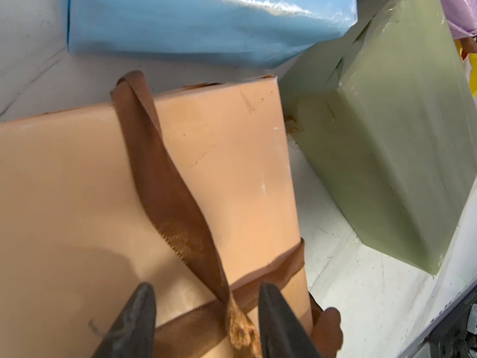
Operator: Along the approach direction, how far is the brown ribbon @ x=177, y=212 past the fingertips? Use centimeters. Tell me briefly.
Robot: Approximately 1.7 cm.
Operator: How far do I need to slide sideways to line up with the brown ribbon @ x=177, y=212? Use centimeters. Tell me briefly.
Robot: Probably 1.3 cm to the left.
Operator: In its own camera frame, must the tool tip rise or drop to point straight at the brown ribbon @ x=177, y=212? Tell me briefly.
Robot: Up from the camera's view.
